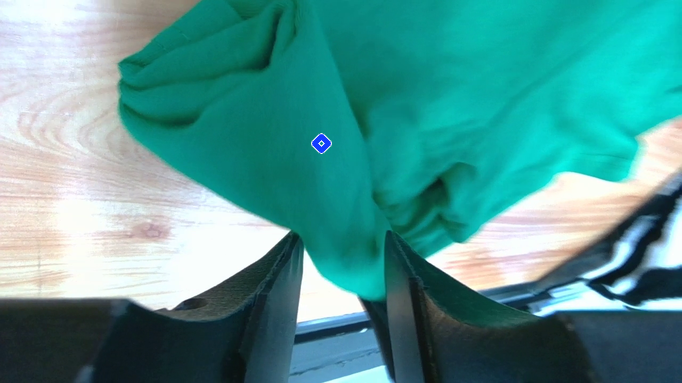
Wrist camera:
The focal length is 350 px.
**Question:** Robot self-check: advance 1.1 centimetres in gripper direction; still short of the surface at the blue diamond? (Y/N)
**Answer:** Y

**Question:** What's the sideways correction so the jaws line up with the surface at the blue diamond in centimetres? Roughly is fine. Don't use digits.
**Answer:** One centimetre to the left

